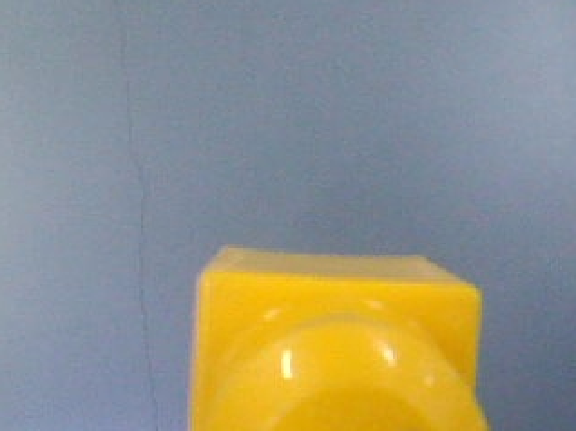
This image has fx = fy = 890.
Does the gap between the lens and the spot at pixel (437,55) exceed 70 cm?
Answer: Yes.
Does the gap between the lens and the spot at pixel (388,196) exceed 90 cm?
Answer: Yes.
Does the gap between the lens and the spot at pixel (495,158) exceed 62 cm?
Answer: Yes.
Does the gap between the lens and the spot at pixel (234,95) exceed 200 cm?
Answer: No.
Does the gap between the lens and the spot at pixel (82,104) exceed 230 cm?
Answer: No.
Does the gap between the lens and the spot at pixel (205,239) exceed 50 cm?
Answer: Yes.
